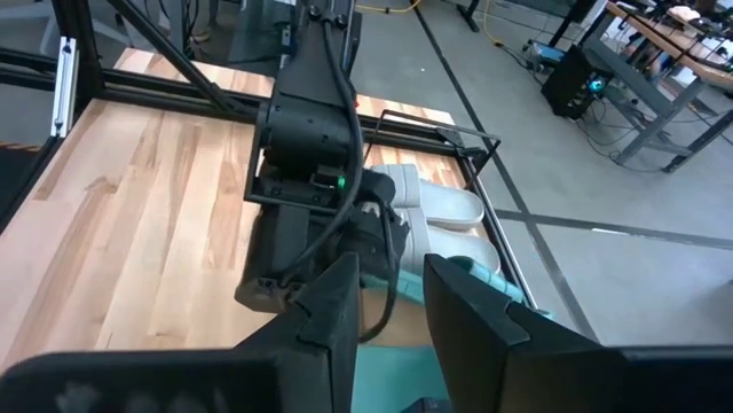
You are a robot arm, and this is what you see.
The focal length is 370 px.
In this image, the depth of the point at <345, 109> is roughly 11.3 inches.
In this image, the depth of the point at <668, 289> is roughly 87.1 inches.
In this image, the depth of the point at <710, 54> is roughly 109.2 inches.
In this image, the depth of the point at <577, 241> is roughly 89.6 inches.
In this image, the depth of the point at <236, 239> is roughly 21.5 inches.
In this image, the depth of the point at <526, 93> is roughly 139.1 inches.
